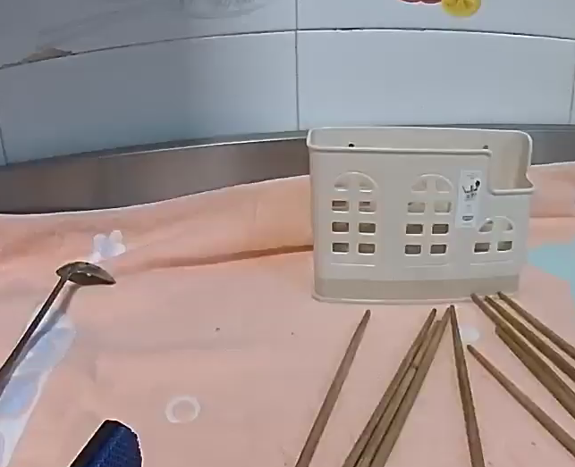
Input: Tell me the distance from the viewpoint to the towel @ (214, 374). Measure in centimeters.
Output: 40.3
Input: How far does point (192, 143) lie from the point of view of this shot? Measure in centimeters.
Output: 55.9
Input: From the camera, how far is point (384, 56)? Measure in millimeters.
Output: 554
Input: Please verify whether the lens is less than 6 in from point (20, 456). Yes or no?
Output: No.
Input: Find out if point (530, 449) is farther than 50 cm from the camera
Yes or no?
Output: No.
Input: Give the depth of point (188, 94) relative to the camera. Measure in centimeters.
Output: 55.3
